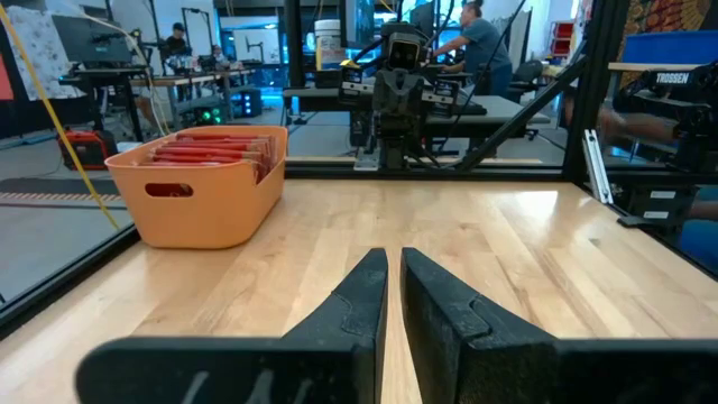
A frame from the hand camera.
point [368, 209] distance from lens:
61 cm
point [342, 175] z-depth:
75 cm
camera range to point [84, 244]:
223 cm
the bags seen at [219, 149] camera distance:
53 cm
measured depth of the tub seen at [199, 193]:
43 cm
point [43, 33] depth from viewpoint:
448 cm
